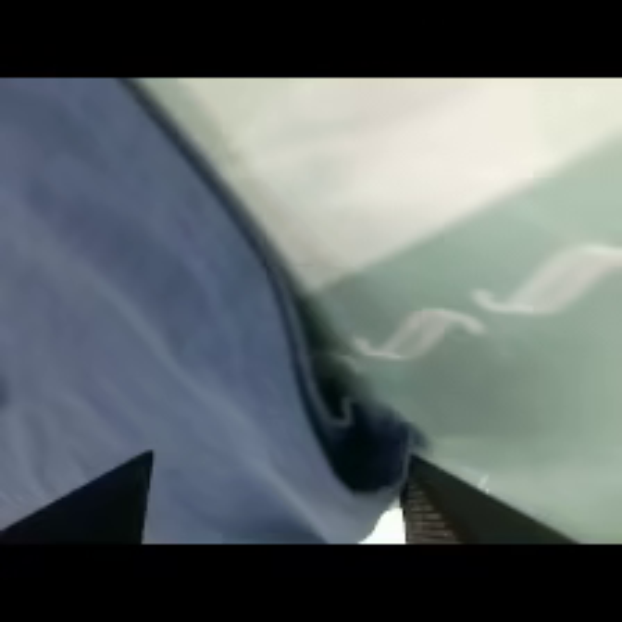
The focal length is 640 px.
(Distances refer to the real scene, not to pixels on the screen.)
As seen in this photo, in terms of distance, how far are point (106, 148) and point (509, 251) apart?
111mm

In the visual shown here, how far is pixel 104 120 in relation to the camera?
0.571ft

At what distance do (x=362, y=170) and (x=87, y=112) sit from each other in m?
0.081

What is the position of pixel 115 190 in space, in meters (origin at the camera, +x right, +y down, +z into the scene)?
(-0.045, -0.045, 0.185)

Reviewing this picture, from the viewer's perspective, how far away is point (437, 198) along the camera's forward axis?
139mm

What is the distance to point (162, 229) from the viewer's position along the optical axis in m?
0.183

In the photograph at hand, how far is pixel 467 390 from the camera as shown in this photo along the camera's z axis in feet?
0.526

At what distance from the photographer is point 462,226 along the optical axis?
13.9 centimetres

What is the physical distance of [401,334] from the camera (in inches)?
6.41

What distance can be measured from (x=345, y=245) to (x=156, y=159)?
0.057 metres

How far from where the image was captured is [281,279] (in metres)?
0.173

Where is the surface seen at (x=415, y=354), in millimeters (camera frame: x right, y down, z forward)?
(37, 2, 164)

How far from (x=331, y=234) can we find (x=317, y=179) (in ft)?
0.046

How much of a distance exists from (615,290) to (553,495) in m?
0.060

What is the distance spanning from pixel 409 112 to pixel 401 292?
4.3 centimetres

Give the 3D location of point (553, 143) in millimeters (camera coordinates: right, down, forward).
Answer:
(54, -38, 121)

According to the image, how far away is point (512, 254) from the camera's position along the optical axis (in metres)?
0.136

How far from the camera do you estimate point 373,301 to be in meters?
0.162
